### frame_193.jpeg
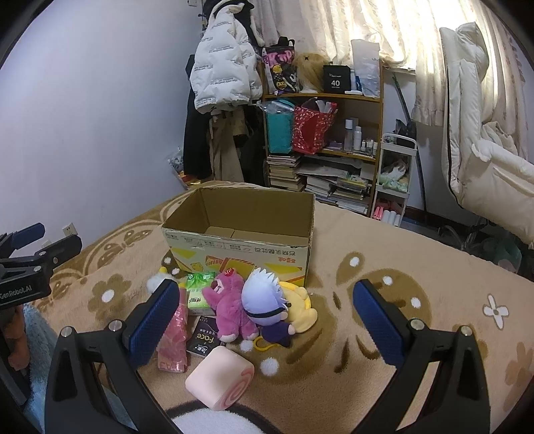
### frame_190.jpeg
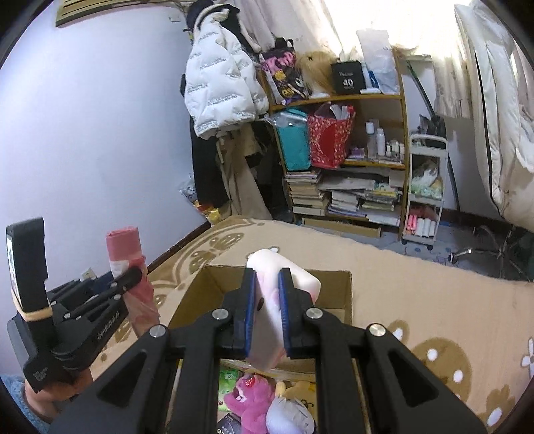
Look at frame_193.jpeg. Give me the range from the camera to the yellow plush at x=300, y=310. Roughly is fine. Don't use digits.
Twenty-seven centimetres.
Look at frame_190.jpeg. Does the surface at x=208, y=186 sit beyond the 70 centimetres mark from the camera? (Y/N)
Y.
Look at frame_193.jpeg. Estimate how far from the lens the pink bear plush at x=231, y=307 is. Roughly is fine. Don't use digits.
Twenty-six centimetres.
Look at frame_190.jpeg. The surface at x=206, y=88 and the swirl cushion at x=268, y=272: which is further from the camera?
The surface at x=206, y=88.
